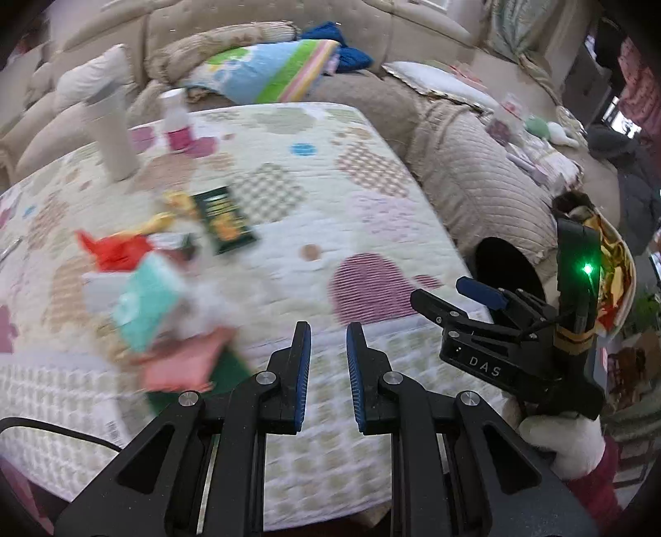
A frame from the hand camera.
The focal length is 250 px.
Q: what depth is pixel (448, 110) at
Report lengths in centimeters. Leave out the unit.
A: 95.1
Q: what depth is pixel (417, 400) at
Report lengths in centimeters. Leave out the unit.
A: 6.6
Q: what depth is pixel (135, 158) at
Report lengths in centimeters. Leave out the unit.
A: 30.0
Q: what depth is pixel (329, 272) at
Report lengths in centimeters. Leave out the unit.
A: 27.8
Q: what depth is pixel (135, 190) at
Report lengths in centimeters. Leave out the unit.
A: 29.2
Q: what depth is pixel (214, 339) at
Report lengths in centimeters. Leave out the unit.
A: 17.9
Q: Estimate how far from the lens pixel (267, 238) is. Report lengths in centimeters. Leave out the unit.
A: 28.7
